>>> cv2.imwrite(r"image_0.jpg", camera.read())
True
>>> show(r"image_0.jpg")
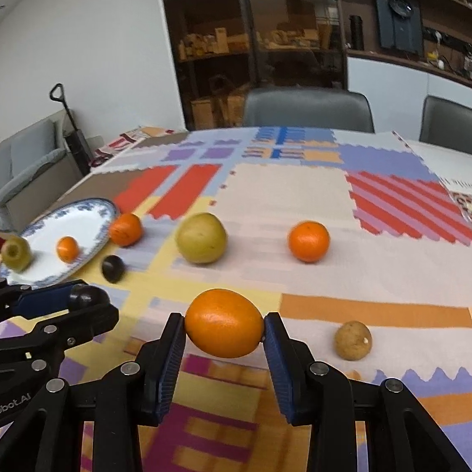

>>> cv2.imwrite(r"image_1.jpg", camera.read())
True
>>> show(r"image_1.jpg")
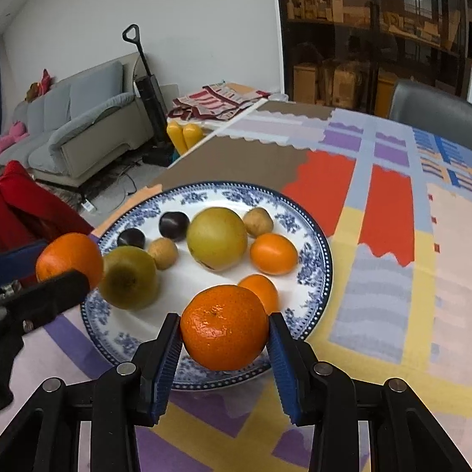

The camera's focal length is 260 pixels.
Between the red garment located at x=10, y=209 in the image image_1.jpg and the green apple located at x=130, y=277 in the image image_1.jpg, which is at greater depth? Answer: Of the pair the red garment located at x=10, y=209 in the image image_1.jpg and the green apple located at x=130, y=277 in the image image_1.jpg, the one farther out is the red garment.
